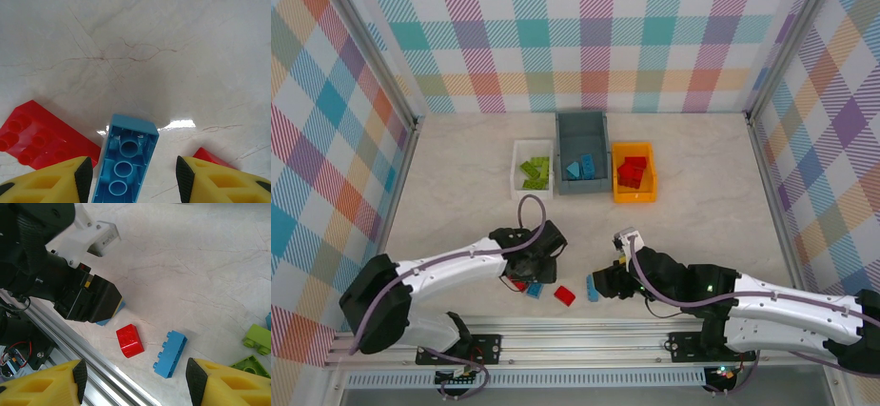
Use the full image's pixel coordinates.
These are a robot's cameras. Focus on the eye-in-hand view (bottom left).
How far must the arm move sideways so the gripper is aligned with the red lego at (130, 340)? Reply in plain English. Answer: The left/right gap between the gripper fingers and the red lego at (130, 340) measures 0.7 centimeters left.
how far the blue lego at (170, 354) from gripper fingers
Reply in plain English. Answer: The blue lego at (170, 354) lies roughly 14.6 centimeters from the fingertips.
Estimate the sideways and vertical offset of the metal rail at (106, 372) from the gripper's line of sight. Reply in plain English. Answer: Depth aside, aligning with the metal rail at (106, 372) needs a move of 5.0 centimeters left and 16.2 centimeters down.
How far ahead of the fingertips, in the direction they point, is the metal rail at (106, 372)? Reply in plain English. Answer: Only counting the approach direction, the metal rail at (106, 372) is forward of the fingertip plane by 14.1 centimeters.
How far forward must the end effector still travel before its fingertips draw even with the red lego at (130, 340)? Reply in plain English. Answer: For the fingertips to be even with the red lego at (130, 340), the arm must advance 14.9 centimeters.
